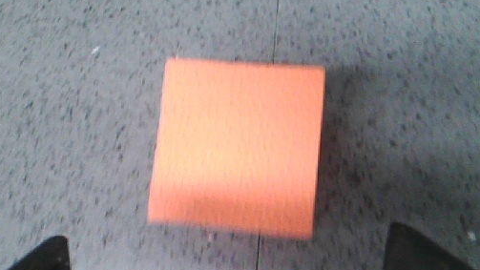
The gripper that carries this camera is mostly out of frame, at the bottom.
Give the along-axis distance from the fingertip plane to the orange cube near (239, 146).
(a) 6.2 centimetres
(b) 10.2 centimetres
(a) 6.2 centimetres
